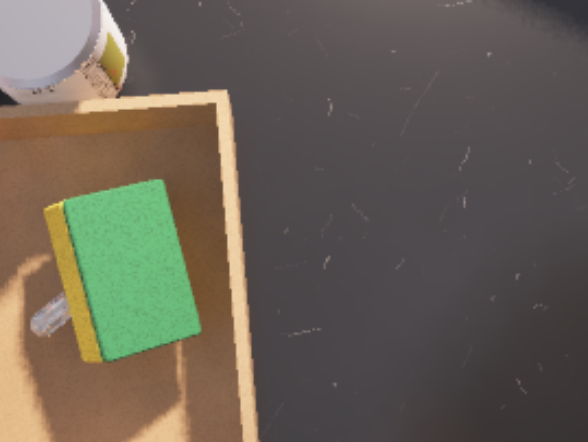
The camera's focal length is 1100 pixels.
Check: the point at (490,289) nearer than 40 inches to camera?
yep

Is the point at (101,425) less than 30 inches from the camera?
yep

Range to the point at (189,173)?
about 26.2 inches

